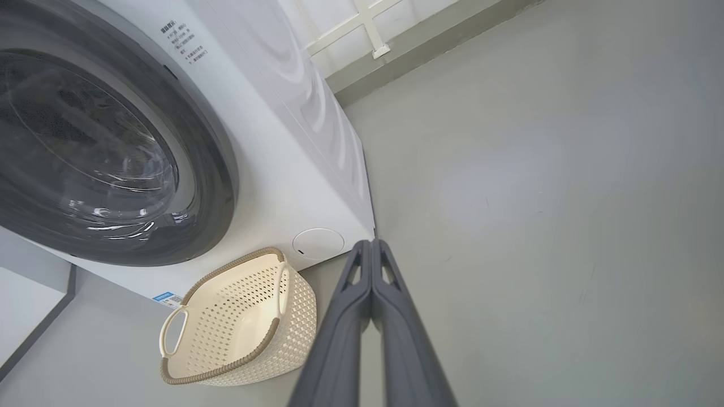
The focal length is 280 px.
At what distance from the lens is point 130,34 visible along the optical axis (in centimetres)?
28.1

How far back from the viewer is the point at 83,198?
18.22 inches

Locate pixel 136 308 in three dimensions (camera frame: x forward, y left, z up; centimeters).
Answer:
(91.0, 76.7, -34.8)

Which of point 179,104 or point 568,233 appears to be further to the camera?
point 568,233

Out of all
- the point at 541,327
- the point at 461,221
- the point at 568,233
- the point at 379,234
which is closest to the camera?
the point at 541,327

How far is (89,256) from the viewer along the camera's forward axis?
489 millimetres

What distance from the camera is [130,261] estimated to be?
19.75 inches

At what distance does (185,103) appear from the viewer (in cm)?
31.5

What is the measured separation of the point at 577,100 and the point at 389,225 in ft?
1.564

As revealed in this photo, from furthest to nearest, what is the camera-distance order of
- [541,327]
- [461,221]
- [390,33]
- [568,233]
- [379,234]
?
[390,33], [379,234], [461,221], [568,233], [541,327]

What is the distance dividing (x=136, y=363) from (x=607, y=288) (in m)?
1.078

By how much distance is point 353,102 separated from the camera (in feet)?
3.655

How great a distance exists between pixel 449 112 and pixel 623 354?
638mm

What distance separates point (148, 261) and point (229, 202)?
243 mm

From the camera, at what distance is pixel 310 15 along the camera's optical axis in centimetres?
98.6

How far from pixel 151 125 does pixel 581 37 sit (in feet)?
3.177

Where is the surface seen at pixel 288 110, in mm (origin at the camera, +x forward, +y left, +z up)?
(416, 113, 143)

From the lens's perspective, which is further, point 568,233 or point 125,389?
point 125,389

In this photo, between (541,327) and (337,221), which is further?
(337,221)

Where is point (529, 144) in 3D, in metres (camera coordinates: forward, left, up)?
(0.561, -0.340, 0.124)

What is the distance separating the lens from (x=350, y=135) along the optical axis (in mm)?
727

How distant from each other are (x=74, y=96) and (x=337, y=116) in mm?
471

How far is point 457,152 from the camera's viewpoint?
0.650 meters
